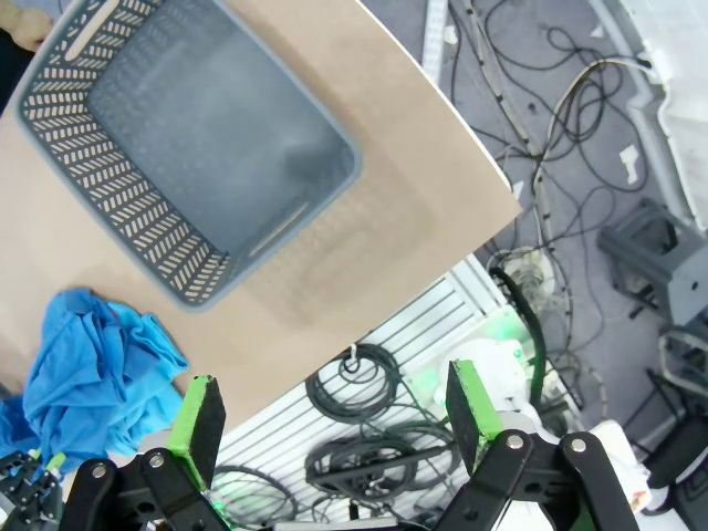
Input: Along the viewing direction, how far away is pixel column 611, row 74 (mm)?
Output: 1132
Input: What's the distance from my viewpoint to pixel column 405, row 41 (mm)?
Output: 1105
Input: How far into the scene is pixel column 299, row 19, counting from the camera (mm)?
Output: 364
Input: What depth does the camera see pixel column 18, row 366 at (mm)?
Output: 547
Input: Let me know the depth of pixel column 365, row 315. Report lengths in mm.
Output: 505
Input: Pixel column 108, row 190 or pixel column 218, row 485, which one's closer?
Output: pixel column 108, row 190
